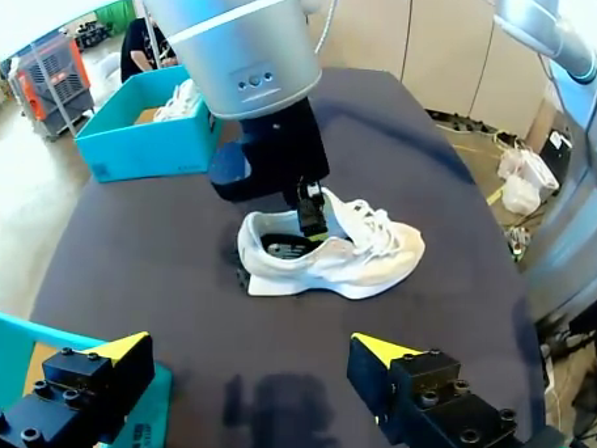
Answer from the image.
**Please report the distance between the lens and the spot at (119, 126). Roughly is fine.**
25 inches

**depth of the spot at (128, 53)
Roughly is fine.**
56 inches

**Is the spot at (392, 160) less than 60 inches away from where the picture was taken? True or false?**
true

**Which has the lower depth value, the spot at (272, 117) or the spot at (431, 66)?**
the spot at (272, 117)

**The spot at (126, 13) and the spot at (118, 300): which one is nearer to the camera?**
the spot at (118, 300)

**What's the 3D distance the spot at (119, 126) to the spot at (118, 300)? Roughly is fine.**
21 inches

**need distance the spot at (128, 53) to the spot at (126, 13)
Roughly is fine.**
185 inches

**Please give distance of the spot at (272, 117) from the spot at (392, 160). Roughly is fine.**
19 inches

